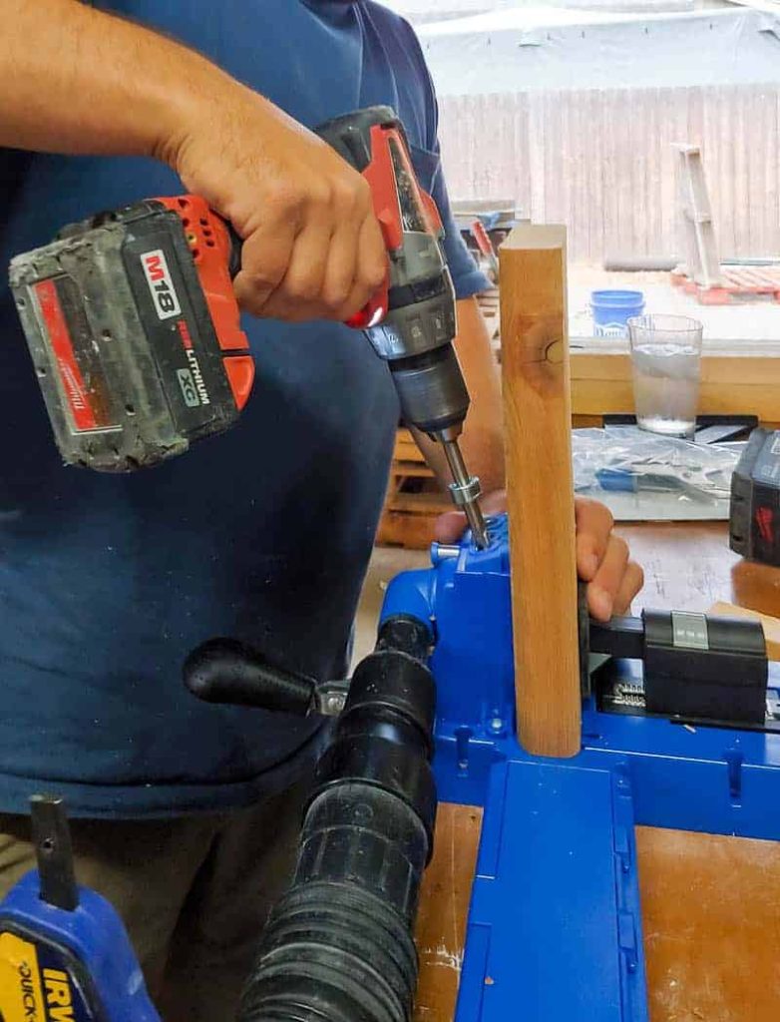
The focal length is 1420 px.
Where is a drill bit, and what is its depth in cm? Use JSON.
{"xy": [466, 492], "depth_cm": 92.7}
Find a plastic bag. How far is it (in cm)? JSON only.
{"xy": [651, 465], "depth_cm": 137.3}
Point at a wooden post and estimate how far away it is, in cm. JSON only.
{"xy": [540, 486], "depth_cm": 78.7}
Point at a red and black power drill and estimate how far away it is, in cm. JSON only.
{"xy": [185, 319], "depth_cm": 73.3}
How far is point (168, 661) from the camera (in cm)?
96.9
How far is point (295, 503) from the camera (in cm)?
99.8
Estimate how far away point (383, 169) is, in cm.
87.2
